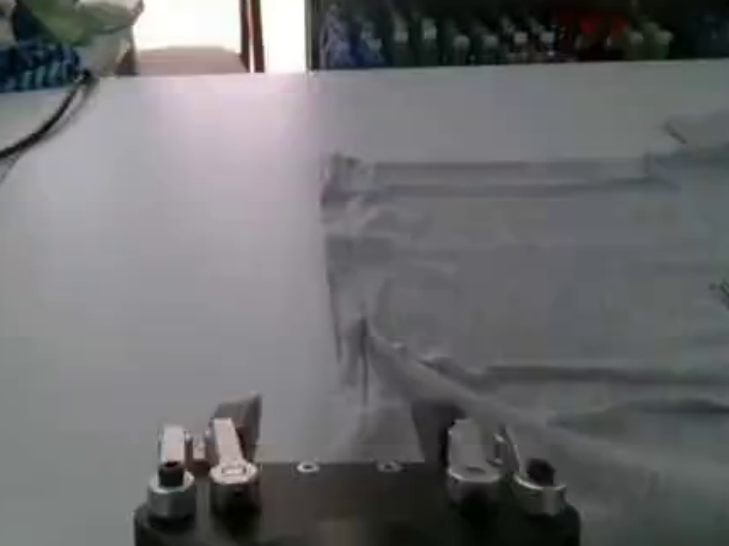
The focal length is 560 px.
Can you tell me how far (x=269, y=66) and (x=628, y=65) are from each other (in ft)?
4.755

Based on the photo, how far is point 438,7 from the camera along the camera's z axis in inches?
59.20

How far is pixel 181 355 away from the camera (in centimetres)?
32.4

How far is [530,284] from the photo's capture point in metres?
0.392

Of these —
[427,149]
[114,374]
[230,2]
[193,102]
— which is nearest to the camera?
[114,374]

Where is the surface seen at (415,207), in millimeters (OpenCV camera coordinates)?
(39, -53, 458)

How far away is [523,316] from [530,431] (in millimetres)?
89

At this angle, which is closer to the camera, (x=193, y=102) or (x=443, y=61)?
(x=193, y=102)

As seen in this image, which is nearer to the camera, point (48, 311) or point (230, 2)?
point (48, 311)

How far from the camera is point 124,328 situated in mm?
338

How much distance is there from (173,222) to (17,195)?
0.148m

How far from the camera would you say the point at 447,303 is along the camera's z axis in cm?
37.3

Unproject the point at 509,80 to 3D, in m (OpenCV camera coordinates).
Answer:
(0.164, -0.220, 0.660)

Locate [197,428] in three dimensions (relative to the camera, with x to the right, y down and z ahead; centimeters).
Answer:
(-8.9, 8.3, 28.7)

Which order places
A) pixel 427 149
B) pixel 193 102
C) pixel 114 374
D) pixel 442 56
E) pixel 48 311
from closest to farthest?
pixel 114 374
pixel 48 311
pixel 427 149
pixel 193 102
pixel 442 56

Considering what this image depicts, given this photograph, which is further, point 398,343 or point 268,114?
point 268,114

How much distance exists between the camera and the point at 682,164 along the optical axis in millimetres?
527

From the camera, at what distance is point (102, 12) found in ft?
2.483

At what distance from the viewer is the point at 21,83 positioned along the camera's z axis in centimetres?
61.0

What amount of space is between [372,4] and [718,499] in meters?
1.470

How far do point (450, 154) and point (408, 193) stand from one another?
81 mm

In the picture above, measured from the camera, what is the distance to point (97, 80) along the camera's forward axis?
63.1 cm

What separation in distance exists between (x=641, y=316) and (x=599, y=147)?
9.09 inches
